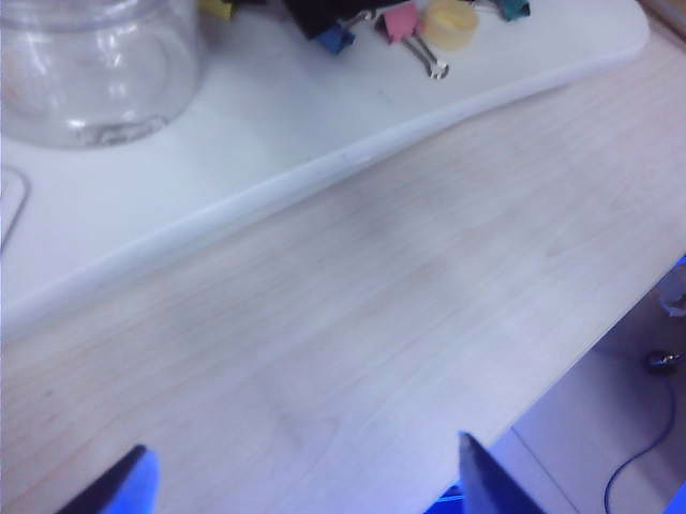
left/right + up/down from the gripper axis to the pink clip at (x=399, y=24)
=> Right: 1.3 inches, up: 2.4 inches.
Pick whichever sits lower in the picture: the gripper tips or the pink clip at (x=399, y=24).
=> The gripper tips.
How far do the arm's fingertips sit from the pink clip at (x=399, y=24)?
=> 10.0 inches.
